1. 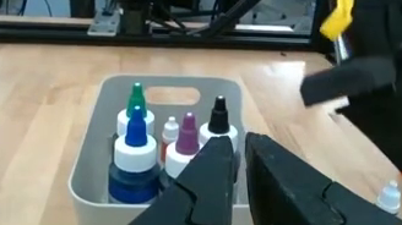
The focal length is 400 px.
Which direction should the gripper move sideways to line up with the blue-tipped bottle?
Left.
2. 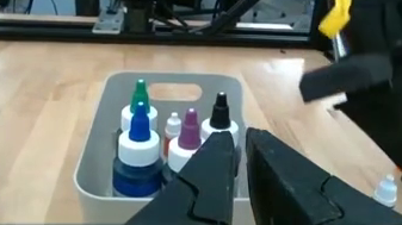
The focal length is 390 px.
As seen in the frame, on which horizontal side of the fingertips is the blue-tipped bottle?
Left.
